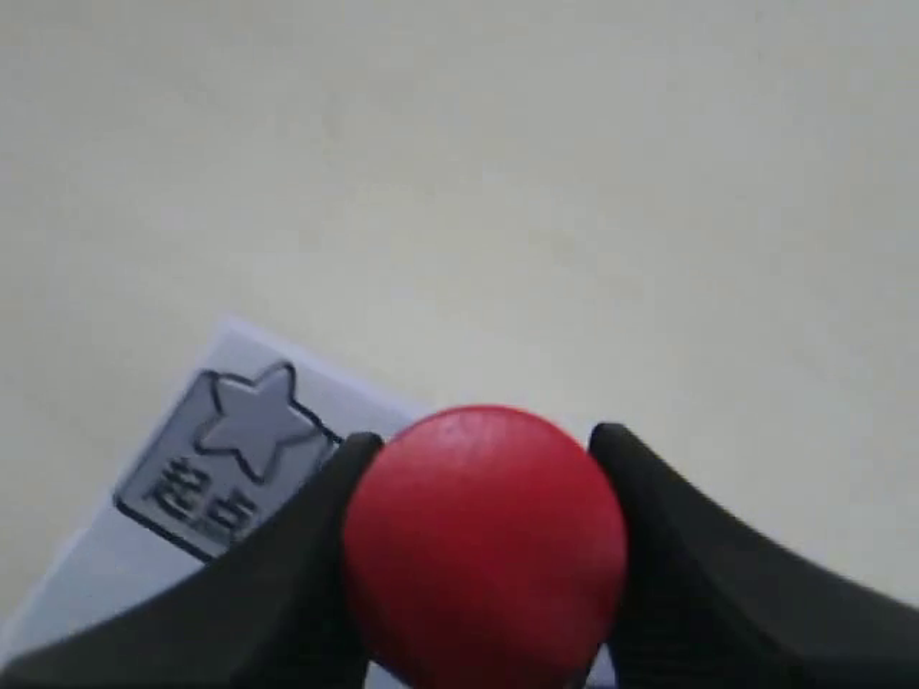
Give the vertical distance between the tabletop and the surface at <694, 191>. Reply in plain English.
Its height is 0.0 cm.
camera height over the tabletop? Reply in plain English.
The camera is at 21.0 cm.
